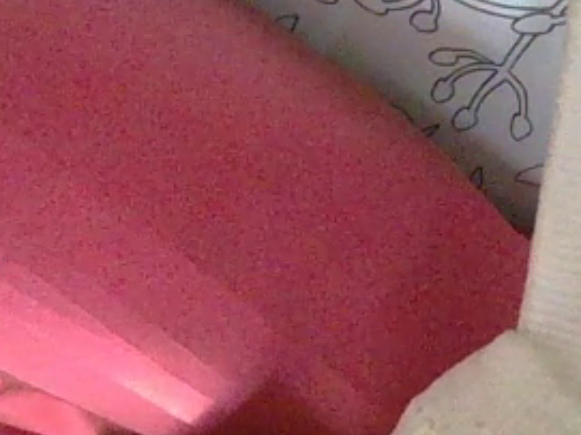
[request] Nearer to camera: the spot at pixel 314,9, or the spot at pixel 144,232?
Options: the spot at pixel 314,9 | the spot at pixel 144,232
[reply] the spot at pixel 144,232
[request] Does the gap between the lens and the spot at pixel 401,9 exceed 200 millimetres?
Options: Yes | No
[reply] No
[request] Quick one: depth of the spot at pixel 363,371?
Options: 94 millimetres | 221 millimetres | 144 millimetres | 62 millimetres
[reply] 94 millimetres
[request] Please tell me the depth of the spot at pixel 166,58 as seen from the camera.
Options: 46 millimetres | 102 millimetres | 223 millimetres
[reply] 102 millimetres
[request] What's the range from the camera to the spot at pixel 18,58?
Options: 98 millimetres | 146 millimetres | 218 millimetres
[reply] 98 millimetres
[request] Taking 60 millimetres as the threshold, is the spot at pixel 474,228 beyond it from the camera?
Options: Yes | No
[reply] Yes
